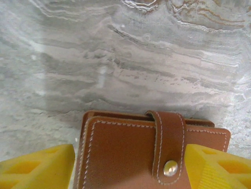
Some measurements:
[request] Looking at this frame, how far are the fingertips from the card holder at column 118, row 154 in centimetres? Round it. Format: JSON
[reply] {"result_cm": 1}
